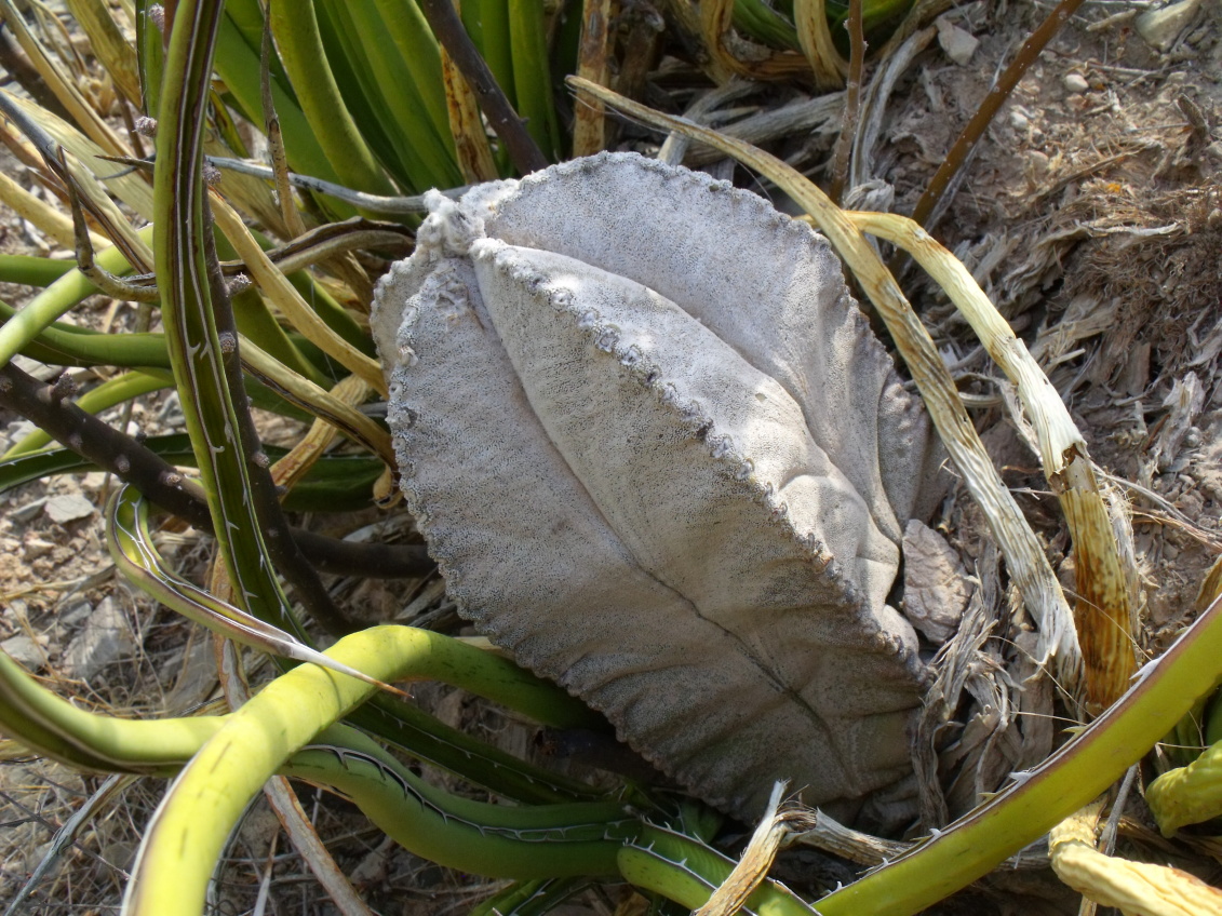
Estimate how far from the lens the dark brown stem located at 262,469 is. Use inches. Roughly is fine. ~20in
